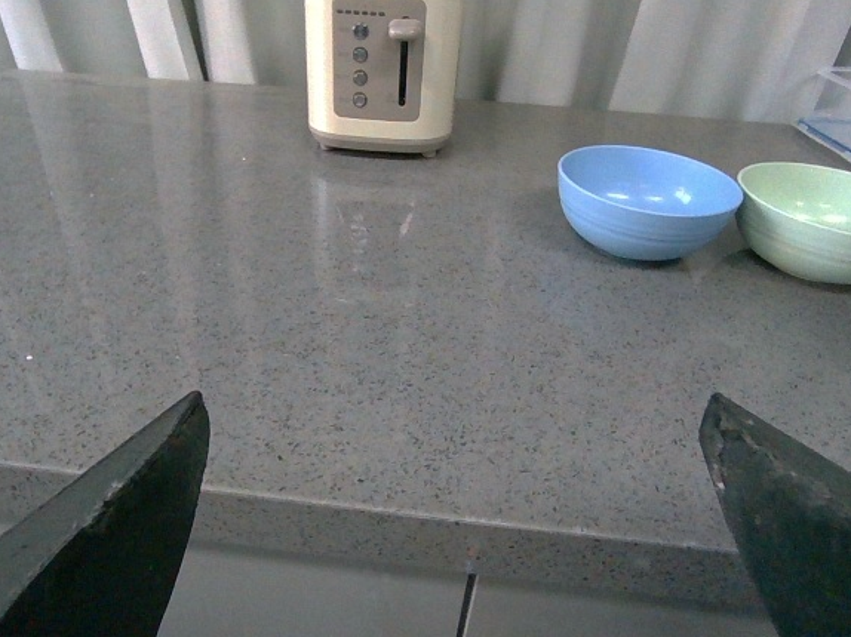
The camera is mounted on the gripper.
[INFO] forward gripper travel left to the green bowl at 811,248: 0.278 m
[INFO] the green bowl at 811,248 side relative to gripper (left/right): Right
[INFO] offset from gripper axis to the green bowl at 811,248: 0.273 m to the right, then 0.103 m down
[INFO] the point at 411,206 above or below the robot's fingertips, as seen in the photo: Above
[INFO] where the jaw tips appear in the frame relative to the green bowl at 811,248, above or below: Below
